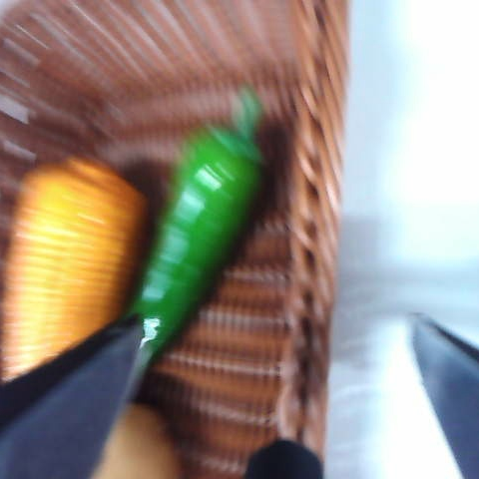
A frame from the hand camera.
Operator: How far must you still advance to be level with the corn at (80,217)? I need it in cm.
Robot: ~8.3 cm.
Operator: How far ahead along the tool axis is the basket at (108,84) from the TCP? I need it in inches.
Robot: ~6.1 in.
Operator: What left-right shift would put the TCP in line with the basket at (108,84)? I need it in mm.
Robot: Left 93 mm.
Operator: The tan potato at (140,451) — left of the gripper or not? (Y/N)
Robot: Y.
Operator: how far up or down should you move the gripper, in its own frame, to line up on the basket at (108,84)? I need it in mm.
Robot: Up 61 mm.
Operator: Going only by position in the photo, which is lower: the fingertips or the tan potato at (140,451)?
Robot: The tan potato at (140,451).
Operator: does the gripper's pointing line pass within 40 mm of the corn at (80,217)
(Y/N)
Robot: N.
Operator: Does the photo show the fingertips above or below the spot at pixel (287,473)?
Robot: Above.
